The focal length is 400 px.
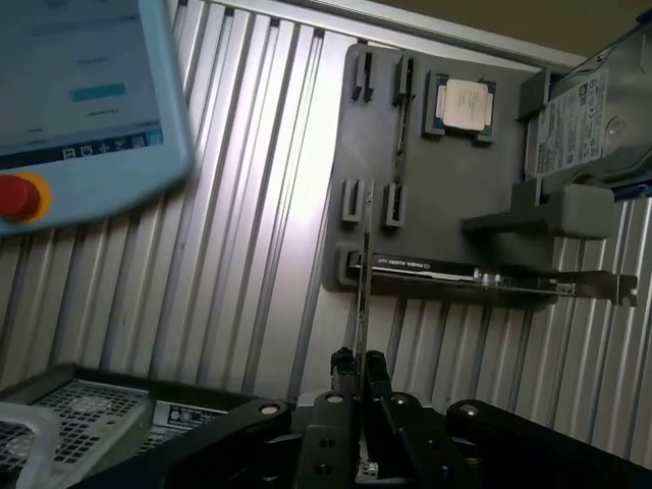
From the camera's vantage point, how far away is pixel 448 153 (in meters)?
0.351

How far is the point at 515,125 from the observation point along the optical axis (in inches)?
14.08

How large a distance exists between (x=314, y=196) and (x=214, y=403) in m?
0.190

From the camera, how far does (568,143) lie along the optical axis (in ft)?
0.958

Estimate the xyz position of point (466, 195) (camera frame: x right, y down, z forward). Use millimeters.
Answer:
(123, -47, 350)

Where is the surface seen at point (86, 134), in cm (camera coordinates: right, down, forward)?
(-17.9, -8.5, 29.7)

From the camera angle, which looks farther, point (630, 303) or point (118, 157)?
point (118, 157)

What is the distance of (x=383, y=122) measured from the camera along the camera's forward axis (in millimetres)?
347

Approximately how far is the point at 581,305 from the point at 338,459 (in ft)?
1.230

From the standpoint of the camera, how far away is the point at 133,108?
0.300 meters

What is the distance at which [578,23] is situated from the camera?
39.2 centimetres

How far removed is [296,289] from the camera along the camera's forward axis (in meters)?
0.343

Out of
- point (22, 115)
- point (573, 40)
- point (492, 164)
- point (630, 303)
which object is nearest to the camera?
point (630, 303)

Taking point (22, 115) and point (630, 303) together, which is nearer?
point (630, 303)

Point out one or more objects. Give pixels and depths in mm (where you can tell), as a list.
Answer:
- graphics card (489, 277): 280 mm
- ram (363, 315)

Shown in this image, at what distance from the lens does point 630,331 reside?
374mm

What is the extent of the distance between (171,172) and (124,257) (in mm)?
87
